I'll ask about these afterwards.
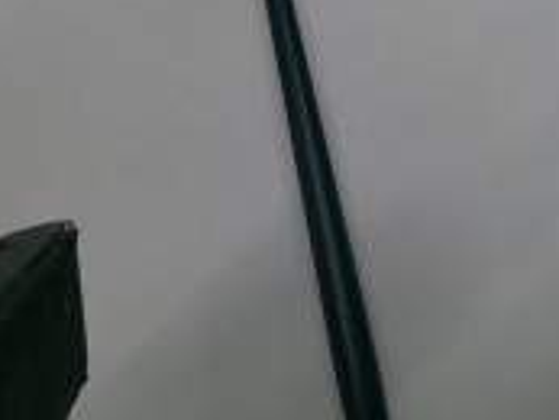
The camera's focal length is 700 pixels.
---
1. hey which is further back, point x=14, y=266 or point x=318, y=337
point x=318, y=337
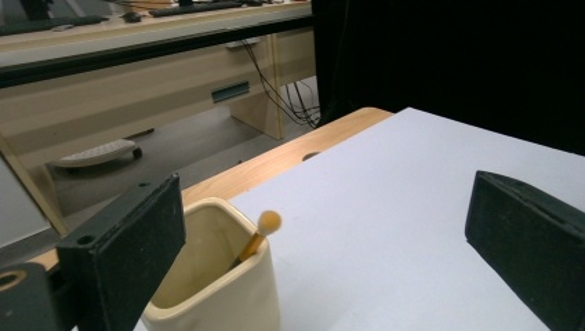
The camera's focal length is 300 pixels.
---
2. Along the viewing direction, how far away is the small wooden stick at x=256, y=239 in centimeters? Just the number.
17.6
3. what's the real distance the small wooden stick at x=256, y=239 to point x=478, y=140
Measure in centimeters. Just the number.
46.2
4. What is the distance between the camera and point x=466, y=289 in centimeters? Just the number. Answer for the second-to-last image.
13.4
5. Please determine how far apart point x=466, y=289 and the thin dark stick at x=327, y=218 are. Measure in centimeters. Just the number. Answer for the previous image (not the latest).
3.0
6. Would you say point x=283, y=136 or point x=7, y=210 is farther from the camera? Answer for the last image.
point x=283, y=136
